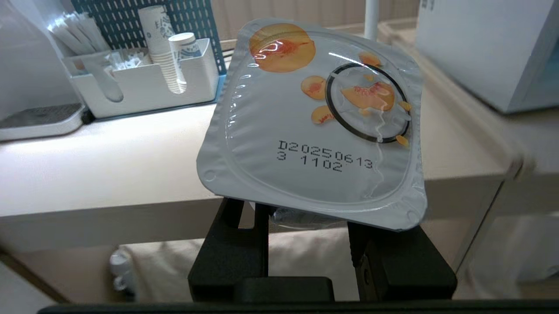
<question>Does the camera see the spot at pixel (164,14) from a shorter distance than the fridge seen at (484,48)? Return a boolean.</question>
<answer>false</answer>
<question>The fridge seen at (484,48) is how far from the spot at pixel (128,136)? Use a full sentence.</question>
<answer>The segment joining the spot at pixel (128,136) and the fridge seen at (484,48) has a length of 66.7cm.</answer>
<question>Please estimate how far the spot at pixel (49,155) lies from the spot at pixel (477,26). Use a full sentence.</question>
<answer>The estimated distance from the spot at pixel (477,26) to the spot at pixel (49,155) is 81.5cm.</answer>
